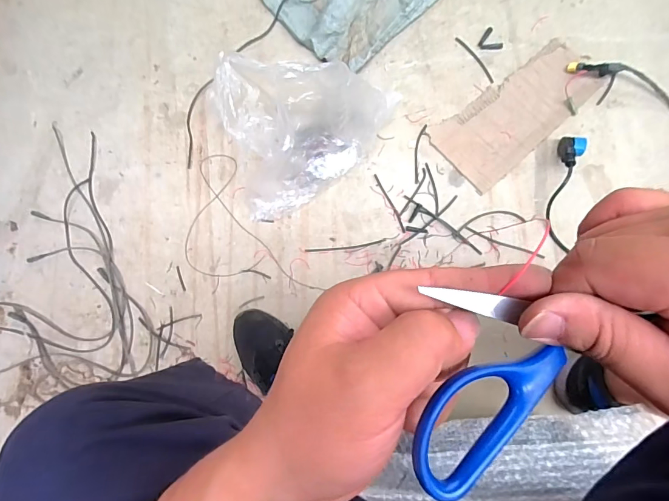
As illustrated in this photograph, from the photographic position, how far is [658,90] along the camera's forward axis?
68.6 cm

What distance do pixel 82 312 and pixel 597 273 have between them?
0.898 meters

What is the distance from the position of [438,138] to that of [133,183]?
617mm

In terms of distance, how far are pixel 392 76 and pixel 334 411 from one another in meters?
0.744

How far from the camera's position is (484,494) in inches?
17.15

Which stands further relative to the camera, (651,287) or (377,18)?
(377,18)

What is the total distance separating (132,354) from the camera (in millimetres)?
762

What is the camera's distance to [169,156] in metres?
0.803

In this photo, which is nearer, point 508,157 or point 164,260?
point 508,157

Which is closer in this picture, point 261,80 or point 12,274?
point 261,80

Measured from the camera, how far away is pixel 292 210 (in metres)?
0.744

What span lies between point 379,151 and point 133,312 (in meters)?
0.578

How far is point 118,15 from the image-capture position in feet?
2.809

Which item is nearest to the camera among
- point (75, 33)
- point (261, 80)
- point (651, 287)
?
point (651, 287)

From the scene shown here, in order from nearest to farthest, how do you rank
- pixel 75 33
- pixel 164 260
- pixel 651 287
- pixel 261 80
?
pixel 651 287 → pixel 261 80 → pixel 164 260 → pixel 75 33

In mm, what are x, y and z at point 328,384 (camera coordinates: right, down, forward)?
(-2, 47, 136)

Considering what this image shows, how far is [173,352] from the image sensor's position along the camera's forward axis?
76.0cm

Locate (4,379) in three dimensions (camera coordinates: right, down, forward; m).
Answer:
(-0.671, 0.262, 0.794)

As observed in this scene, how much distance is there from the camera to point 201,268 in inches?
30.20

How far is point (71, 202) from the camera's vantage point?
81.7 cm

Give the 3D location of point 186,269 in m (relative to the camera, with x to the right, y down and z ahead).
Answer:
(-0.291, 0.038, 0.770)

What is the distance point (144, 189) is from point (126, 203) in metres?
0.047

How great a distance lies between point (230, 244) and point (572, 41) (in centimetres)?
74.6
